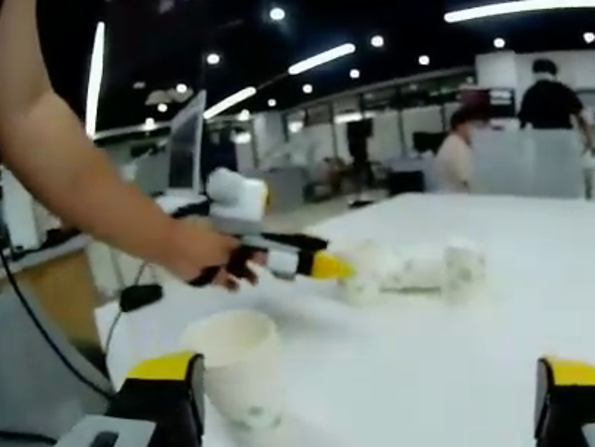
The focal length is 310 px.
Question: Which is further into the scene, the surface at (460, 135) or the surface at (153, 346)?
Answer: the surface at (460, 135)

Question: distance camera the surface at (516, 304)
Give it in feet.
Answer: 1.0 feet

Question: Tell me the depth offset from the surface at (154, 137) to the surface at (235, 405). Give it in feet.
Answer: -17.2 feet

